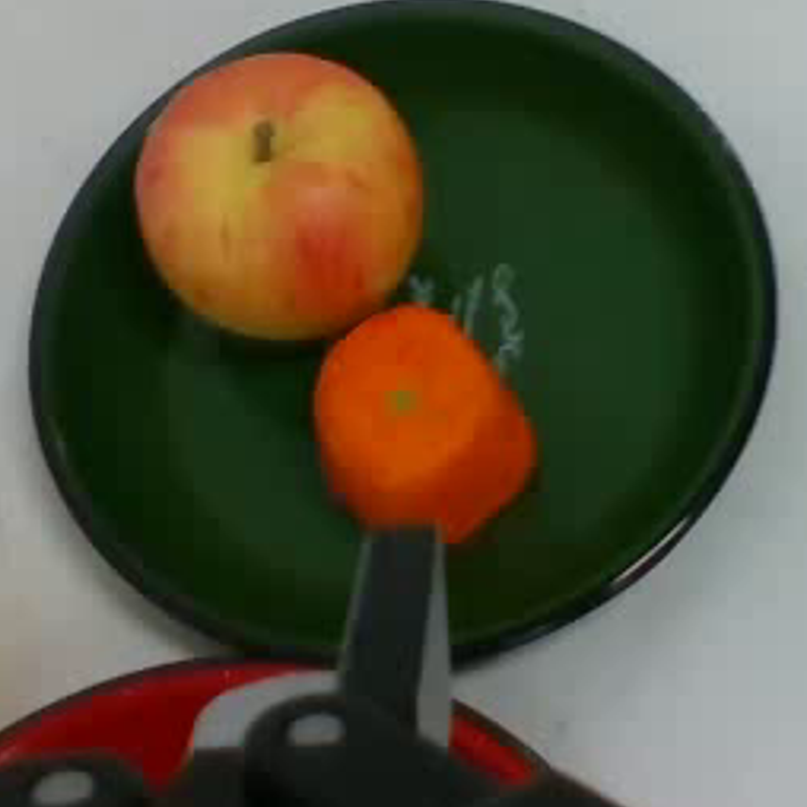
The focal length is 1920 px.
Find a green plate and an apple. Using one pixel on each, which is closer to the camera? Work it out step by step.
Green plate: at (595, 243), depth ≈ 59.6 cm
Apple: at (278, 179), depth ≈ 53.8 cm
Comparison: 53.8 < 59.6
Answer: apple
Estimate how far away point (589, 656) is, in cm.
54.2
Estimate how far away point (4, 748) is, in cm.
50.3
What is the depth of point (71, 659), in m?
0.552
